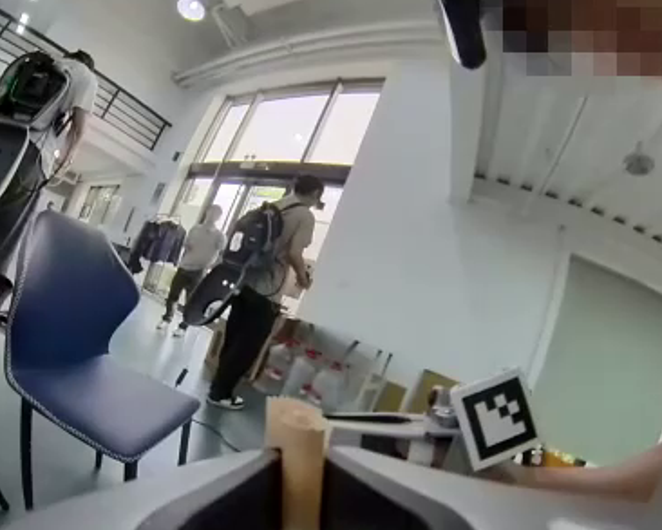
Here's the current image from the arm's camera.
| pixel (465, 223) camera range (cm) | 263 |
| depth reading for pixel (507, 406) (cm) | 17 |
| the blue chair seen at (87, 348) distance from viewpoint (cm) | 58 |
